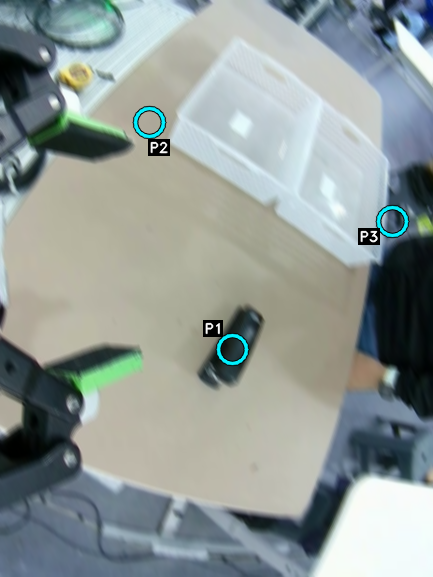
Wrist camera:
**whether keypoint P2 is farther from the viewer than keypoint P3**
no

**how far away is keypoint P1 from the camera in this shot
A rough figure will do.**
43 centimeters.

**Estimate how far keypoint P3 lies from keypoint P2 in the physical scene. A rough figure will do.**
199 centimeters

